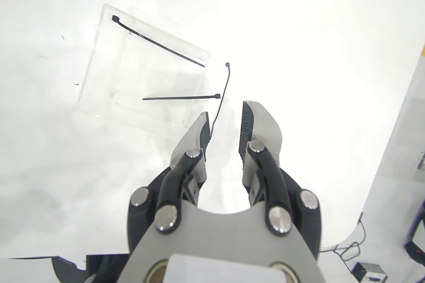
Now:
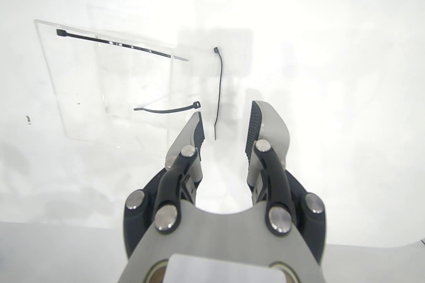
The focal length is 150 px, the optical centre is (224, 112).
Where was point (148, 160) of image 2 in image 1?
[135, 155]
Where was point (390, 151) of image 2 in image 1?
[329, 157]
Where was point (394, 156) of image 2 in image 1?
[331, 161]
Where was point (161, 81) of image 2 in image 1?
[176, 79]
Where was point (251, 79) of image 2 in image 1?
[248, 90]
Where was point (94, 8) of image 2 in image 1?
[137, 10]
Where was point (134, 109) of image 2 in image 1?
[140, 99]
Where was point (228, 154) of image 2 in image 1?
[218, 153]
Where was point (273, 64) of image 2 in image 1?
[263, 82]
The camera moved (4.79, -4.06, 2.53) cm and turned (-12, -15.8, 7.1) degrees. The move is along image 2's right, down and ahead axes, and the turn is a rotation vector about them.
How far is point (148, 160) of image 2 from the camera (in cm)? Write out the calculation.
Same point in image 1: (135, 155)
Lens distortion: small
Without the rotation = (135, 155) rotated by (12, 15.8, -7.1) degrees = (190, 126)
Parallax in x = 190 − 148 = 42 px
Pixels from centre = 190 − 224 = -34 px
Depth = (focal length × move right − pixels from centre × move ahead) / parallax = (150 × 4.79 − (-34) × 2.53) / 42 = (718.5 − (-86.02)) / 42 = 804.52 / 42 = 19.2 cm
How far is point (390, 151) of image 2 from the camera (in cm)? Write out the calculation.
Same point in image 1: (329, 157)
Lens distortion: small
Without the rotation = (329, 157) rotated by (12, 15.8, -7.1) degrees = (406, 113)
Parallax in y = 113 − 151 = -38 px
Pixels from centre = 113 − 112 = 1 px
Depth = (focal length × move down − pixels from centre × move ahead) / parallax = (150 × (-4.06) − 1 × 2.53) / (-38) = (-609 − 2.53) / (-38) = -611.53 / (-38) = 16.1 cm
